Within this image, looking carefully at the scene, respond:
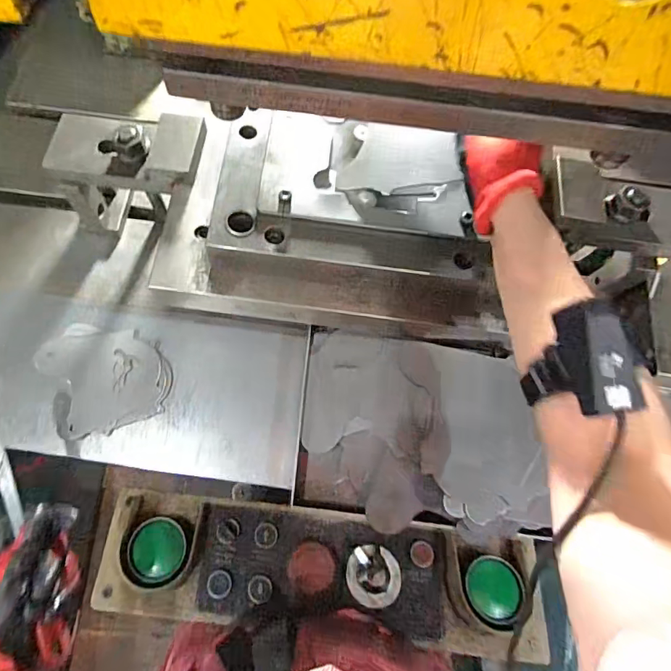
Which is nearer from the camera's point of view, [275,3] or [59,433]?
[275,3]

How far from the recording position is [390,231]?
0.471 meters

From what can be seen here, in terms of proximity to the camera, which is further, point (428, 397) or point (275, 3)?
point (428, 397)

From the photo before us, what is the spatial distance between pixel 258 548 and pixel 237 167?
1.548 ft

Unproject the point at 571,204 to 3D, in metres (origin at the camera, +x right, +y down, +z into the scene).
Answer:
(0.258, -0.147, 0.544)

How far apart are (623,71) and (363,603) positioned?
0.631 metres

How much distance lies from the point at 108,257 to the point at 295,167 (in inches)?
12.96

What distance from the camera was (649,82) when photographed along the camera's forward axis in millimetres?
140

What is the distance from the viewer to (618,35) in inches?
4.98

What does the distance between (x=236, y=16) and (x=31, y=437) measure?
1.877 ft

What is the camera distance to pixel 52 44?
0.689 m

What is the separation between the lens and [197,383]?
0.590 meters

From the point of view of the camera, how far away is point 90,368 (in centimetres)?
57.8

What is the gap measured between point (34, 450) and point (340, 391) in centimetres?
36.4

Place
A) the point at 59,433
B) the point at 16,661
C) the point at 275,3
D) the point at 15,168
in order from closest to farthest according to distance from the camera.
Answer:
the point at 275,3 < the point at 16,661 < the point at 59,433 < the point at 15,168

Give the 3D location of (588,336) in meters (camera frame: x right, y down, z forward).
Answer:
(0.149, -0.001, 0.298)

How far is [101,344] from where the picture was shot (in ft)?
1.937

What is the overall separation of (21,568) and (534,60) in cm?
50.3

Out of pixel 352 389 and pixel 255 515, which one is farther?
pixel 255 515

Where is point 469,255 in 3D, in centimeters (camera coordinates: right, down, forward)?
(12.8, -7.9, 47.0)

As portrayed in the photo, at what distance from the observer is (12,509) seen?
427 mm

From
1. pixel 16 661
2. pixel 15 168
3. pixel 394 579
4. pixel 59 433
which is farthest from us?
pixel 15 168

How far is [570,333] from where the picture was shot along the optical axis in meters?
0.313
